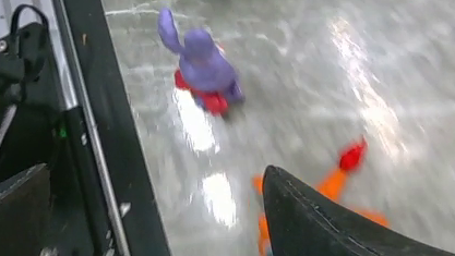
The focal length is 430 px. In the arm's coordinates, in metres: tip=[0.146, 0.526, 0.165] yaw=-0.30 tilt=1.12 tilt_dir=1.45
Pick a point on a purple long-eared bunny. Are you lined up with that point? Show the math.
Purple long-eared bunny: pixel (207, 71)
Spot straight below the gripper: (243, 195)
Error right in the picture ≈ -0.007 m
Error up in the picture ≈ 0.069 m
Picture right, in the arm's axes = (cos(yaw), sin(yaw)) = (cos(-0.30), sin(-0.30)) = (0.955, -0.296)
Picture up, in the arm's axes = (-sin(yaw), cos(yaw)) = (0.296, 0.955)
Move = error right · picture right + error up · picture up = -0.007 · (0.955, -0.296) + 0.069 · (0.296, 0.955) = (0.014, 0.068) m
Goal = tip + move = (0.146, 0.526) + (0.014, 0.068) = (0.160, 0.594) m
Length of the move = √(0.014² + 0.068²) = 0.069 m
Lined up (within 0.02 m)? 0.069 ≥ 0.02, so no
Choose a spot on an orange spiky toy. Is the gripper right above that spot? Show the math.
Orange spiky toy: pixel (350, 160)
Spot straight below the gripper: (243, 195)
Error right in the picture ≈ 0.067 m
Error up in the picture ≈ 0.019 m
Picture right, in the arm's axes = (cos(yaw), sin(yaw)) = (cos(-0.30), sin(-0.30)) = (0.955, -0.296)
Picture up, in the arm's axes = (-sin(yaw), cos(yaw)) = (0.296, 0.955)
Move = error right · picture right + error up · picture up = 0.067 · (0.955, -0.296) + 0.019 · (0.296, 0.955) = (0.070, -0.002) m
Goal = tip + move = (0.146, 0.526) + (0.070, -0.002) = (0.216, 0.524) m
Length of the move = √(0.070² + (-0.002)²) = 0.070 m
Lined up (within 0.02 m)? 0.070 ≥ 0.02, so no
